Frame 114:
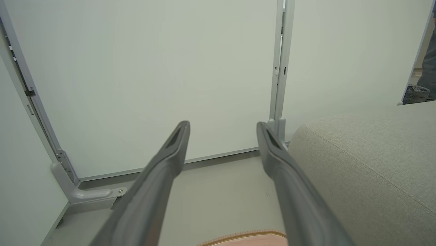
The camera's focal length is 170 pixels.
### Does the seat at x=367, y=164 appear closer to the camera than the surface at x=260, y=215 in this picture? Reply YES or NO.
YES

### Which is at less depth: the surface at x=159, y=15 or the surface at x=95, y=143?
surface at x=159, y=15

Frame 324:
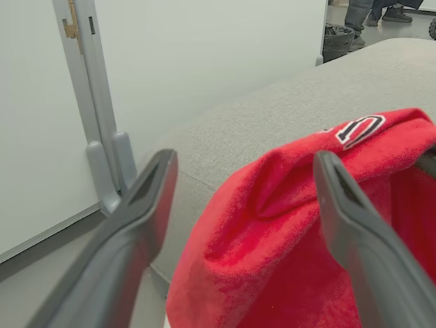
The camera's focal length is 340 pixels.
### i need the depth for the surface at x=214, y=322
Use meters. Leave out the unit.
0.121

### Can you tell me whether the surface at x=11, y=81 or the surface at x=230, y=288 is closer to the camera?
surface at x=230, y=288

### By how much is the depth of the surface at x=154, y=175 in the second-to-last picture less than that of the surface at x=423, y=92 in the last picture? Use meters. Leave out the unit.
0.577

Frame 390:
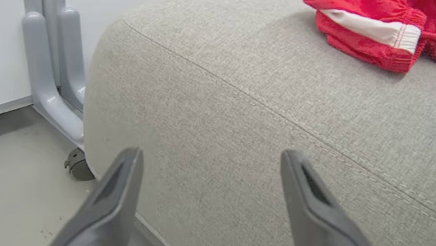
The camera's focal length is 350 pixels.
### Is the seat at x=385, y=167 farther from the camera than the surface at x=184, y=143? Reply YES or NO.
NO

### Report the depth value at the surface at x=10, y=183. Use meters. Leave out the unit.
0.568

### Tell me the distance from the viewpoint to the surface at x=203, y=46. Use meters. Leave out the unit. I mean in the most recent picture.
0.348

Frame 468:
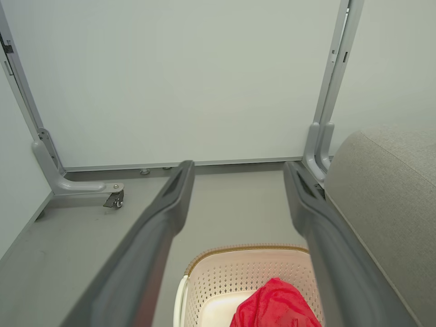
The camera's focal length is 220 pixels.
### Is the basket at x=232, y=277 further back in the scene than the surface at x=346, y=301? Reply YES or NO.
YES

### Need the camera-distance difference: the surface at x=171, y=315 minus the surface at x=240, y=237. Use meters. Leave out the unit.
-0.173

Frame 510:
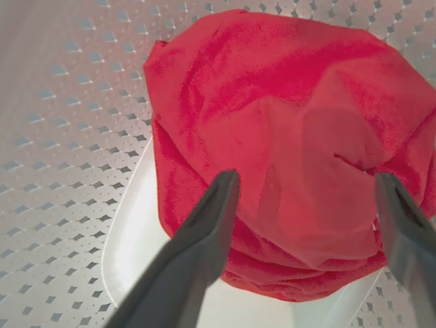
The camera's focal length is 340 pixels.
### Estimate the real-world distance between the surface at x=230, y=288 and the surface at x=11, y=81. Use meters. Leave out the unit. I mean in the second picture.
0.657

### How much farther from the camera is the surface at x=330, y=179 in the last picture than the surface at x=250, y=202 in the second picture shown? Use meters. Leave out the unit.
0.031

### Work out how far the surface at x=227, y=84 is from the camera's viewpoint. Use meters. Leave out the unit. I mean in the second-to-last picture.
0.738

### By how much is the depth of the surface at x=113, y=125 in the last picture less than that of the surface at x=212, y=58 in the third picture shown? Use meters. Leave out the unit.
0.116

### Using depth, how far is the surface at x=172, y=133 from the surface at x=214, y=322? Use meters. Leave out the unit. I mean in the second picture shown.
0.491

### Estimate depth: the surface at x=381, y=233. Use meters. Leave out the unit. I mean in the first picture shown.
0.328

